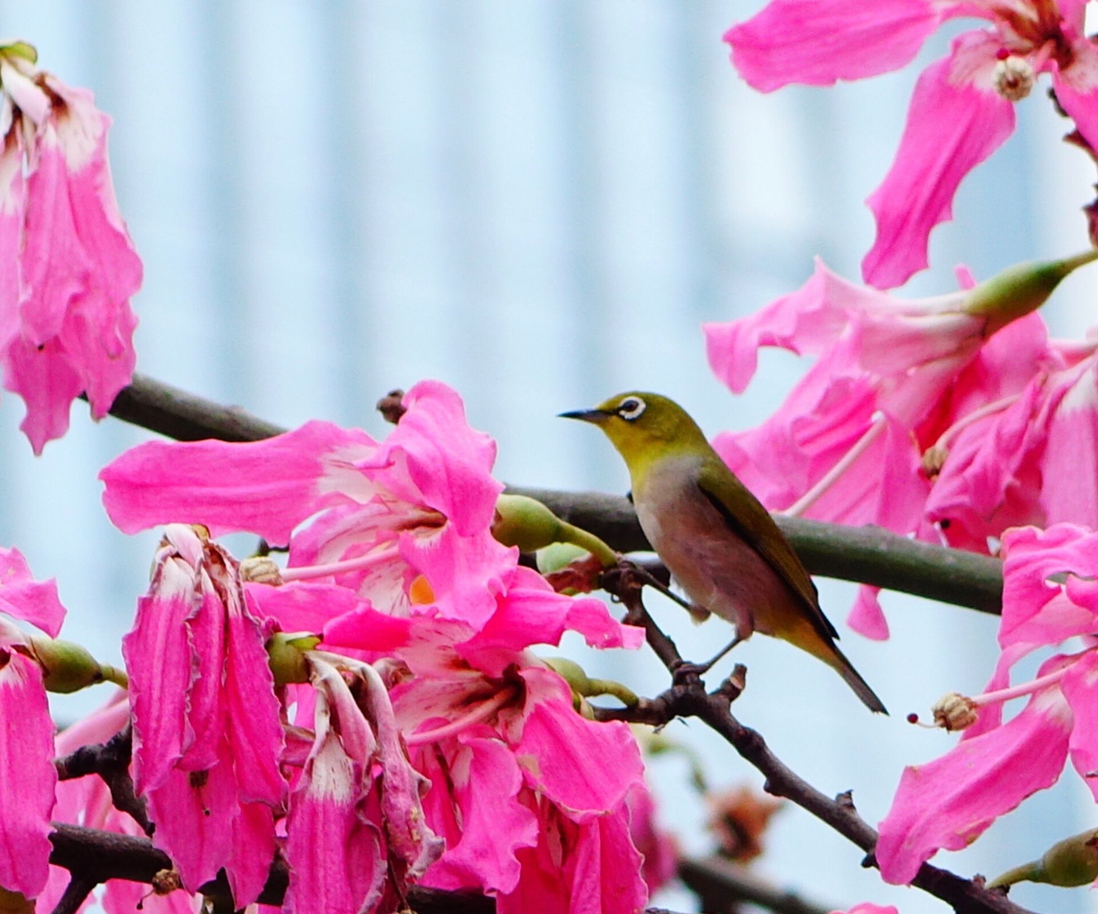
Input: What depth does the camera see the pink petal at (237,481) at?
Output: About 0.711 metres from the camera.
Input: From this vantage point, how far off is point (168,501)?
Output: It's roughly 0.705 metres from the lens.
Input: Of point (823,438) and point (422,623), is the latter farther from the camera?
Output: Nope
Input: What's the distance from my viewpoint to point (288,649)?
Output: 0.656 metres from the camera.
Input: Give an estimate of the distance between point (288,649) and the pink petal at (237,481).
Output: I'd say 0.069 metres.
